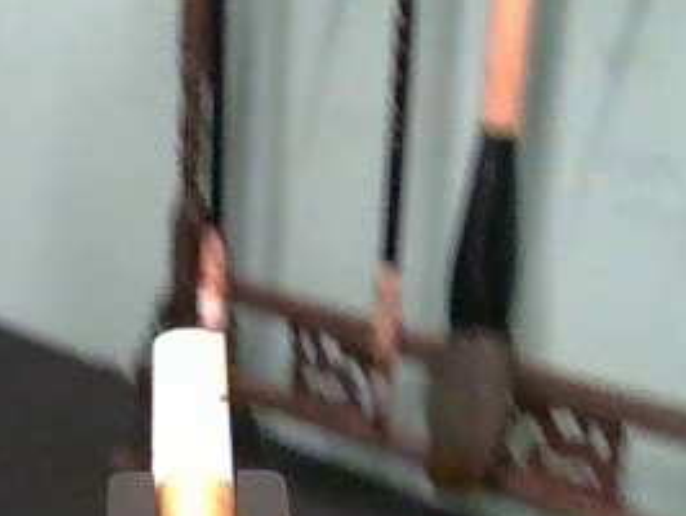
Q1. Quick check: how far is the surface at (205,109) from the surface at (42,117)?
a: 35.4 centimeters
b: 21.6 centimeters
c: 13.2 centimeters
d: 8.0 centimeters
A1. b

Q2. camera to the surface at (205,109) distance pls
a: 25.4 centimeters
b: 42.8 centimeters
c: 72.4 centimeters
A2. b

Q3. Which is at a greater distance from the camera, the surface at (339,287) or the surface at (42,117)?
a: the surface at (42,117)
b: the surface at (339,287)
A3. a

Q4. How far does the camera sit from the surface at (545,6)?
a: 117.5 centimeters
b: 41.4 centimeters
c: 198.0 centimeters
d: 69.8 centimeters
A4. b

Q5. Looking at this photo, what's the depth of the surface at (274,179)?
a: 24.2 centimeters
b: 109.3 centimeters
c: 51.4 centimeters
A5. c

